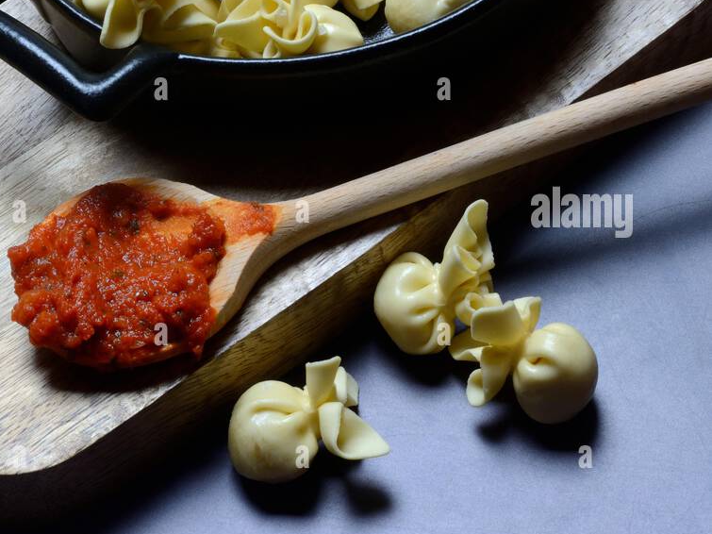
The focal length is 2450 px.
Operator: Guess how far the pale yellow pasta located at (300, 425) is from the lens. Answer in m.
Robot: 0.722
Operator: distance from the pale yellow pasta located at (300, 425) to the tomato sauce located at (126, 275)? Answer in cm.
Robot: 6.7
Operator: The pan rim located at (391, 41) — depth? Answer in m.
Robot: 0.720
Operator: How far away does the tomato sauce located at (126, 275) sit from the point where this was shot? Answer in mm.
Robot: 724
